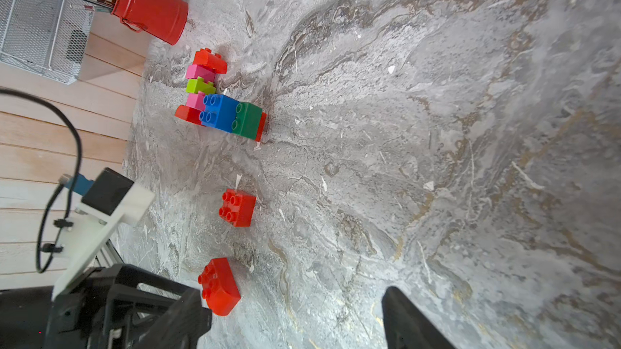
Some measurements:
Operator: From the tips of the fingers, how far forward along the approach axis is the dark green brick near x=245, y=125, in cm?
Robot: 17.5 cm
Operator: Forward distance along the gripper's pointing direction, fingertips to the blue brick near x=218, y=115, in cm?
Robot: 17.6 cm
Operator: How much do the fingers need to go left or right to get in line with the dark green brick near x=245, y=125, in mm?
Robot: 51 mm to the left
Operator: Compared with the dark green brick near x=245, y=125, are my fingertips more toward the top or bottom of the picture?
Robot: bottom
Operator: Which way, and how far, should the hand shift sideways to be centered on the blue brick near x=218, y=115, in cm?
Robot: 7.7 cm to the left
